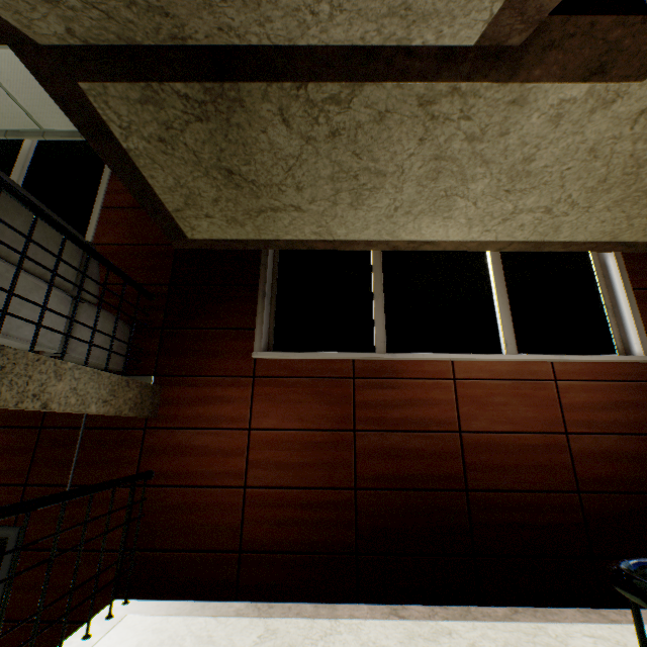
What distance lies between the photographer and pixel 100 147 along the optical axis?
7.76 feet

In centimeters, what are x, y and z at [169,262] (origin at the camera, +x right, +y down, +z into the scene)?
(-174, -69, 365)

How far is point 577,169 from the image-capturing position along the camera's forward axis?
251 centimetres

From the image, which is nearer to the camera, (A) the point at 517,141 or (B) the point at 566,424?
(A) the point at 517,141

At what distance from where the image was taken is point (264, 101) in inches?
79.5

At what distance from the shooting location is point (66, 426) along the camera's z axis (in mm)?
3111

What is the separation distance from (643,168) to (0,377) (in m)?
4.42

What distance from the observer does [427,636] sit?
226cm

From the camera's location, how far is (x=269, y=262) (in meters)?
3.69

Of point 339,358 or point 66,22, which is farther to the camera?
point 339,358

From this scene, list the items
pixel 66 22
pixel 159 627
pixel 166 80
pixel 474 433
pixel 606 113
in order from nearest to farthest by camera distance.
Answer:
pixel 66 22, pixel 166 80, pixel 606 113, pixel 159 627, pixel 474 433

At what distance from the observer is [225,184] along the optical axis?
2713 mm

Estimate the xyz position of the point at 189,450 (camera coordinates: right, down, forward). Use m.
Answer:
(-1.26, 1.19, 3.04)

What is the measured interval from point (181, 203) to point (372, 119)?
1834mm

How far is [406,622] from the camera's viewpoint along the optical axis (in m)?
2.42

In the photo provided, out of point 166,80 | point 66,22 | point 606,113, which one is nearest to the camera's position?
point 66,22

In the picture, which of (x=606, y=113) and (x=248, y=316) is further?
(x=248, y=316)

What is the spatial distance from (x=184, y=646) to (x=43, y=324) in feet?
7.75

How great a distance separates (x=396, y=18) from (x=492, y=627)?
383 centimetres

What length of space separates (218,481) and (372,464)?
1416 mm

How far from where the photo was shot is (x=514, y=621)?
245 cm

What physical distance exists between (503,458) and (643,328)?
2072mm

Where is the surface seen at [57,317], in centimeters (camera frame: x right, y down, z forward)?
(-196, -4, 238)
